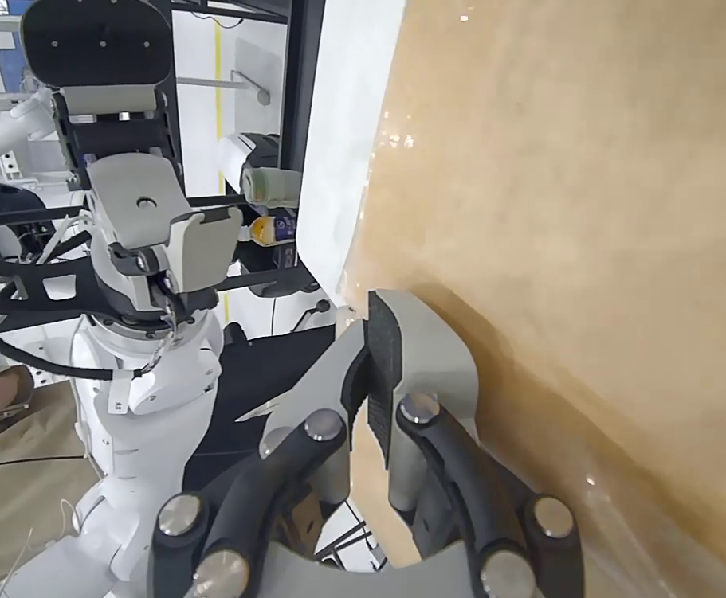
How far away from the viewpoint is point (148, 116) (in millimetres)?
194

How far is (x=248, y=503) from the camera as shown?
0.07 metres

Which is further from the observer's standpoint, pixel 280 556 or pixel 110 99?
pixel 110 99

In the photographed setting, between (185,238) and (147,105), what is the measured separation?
99 millimetres

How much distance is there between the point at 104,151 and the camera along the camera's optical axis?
186 mm

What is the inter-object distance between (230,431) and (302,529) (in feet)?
2.57

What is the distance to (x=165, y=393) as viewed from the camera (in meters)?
0.31

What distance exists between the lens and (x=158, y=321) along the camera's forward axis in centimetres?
24.8

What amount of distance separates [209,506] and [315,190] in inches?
17.72

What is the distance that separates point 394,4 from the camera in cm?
32.8

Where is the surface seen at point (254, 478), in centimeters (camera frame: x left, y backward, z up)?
(2.1, -7.3, -3.4)

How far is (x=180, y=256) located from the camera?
0.473 feet

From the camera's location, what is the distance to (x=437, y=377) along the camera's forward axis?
0.09m

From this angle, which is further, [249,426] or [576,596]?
[249,426]

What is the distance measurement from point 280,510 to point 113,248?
148 millimetres

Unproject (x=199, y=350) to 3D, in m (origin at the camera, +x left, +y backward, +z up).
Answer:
(0.130, -0.309, -0.045)

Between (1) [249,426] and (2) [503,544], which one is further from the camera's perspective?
(1) [249,426]

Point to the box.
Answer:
[641, 197]
